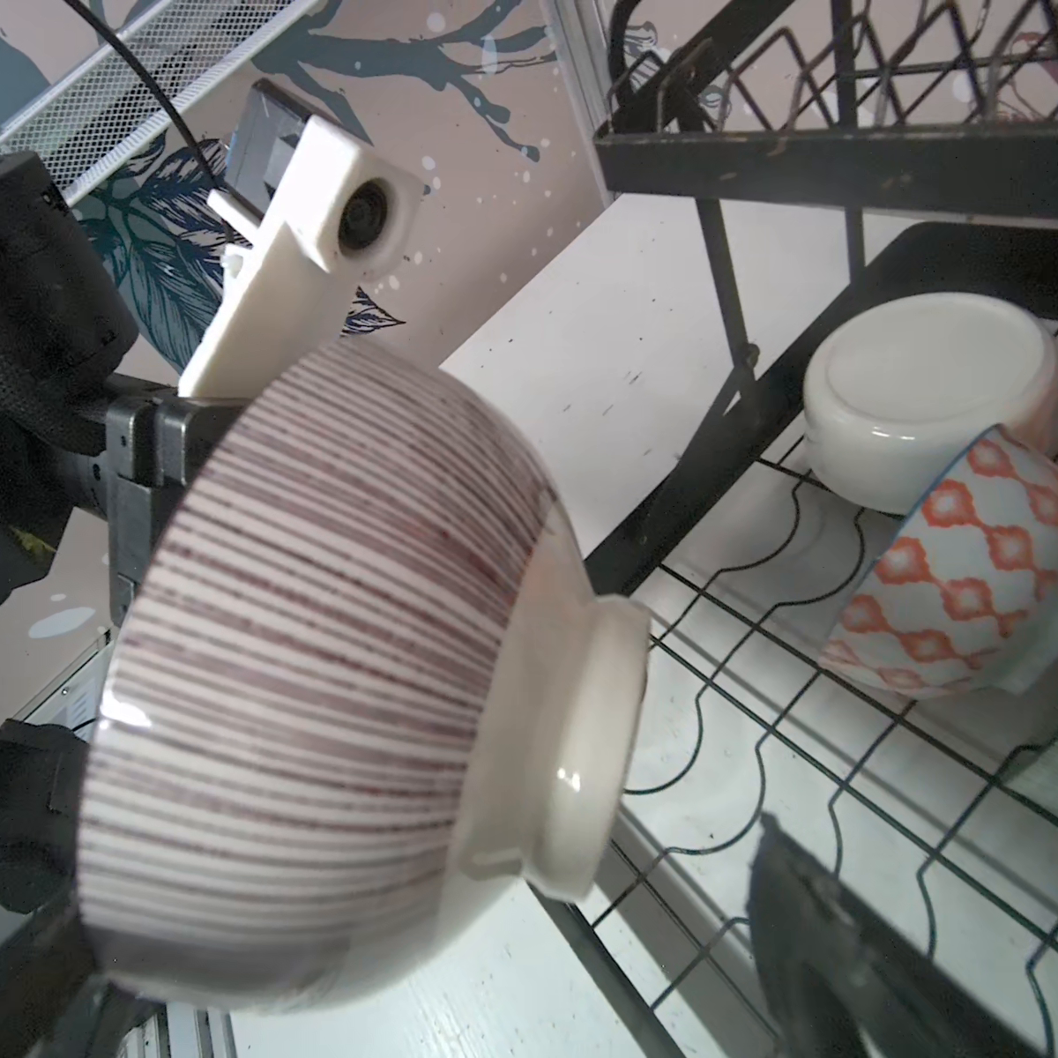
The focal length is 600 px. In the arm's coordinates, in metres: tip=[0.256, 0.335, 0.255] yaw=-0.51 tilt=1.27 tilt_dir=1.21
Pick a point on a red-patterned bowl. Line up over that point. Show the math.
Red-patterned bowl: at (979, 592)
Spot straight below the gripper: (449, 859)
Offset right in the picture ≈ 0.139 m
Offset up in the picture ≈ 0.094 m
Picture right, in the arm's axes = (cos(yaw), sin(yaw)) = (cos(-0.51), sin(-0.51)) = (0.873, -0.488)
Picture up, in the arm's axes = (-sin(yaw), cos(yaw)) = (0.488, 0.873)
Move = offset right * picture right + offset up * picture up = 0.139 * (0.873, -0.488) + 0.094 * (0.488, 0.873) = (0.167, 0.014) m
New position = tip + move = (0.256, 0.335) + (0.167, 0.014) = (0.423, 0.349) m
Length of the move = sqrt(0.167^2 + 0.014^2) = 0.168 m
Lined up already (within 0.02 m)? 0.168 >= 0.02, so no
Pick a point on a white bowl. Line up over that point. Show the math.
White bowl: at (938, 365)
Spot straight below the gripper: (449, 859)
Offset right in the picture ≈ 0.192 m
Offset up in the picture ≈ 0.222 m
Picture right, in the arm's axes = (cos(yaw), sin(yaw)) = (cos(-0.51), sin(-0.51)) = (0.873, -0.488)
Picture up, in the arm's axes = (-sin(yaw), cos(yaw)) = (0.488, 0.873)
Move = offset right * picture right + offset up * picture up = 0.192 * (0.873, -0.488) + 0.222 * (0.488, 0.873) = (0.276, 0.100) m
New position = tip + move = (0.256, 0.335) + (0.276, 0.100) = (0.532, 0.435) m
Length of the move = sqrt(0.276^2 + 0.100^2) = 0.294 m
Lined up already (within 0.02 m)? 0.294 >= 0.02, so no
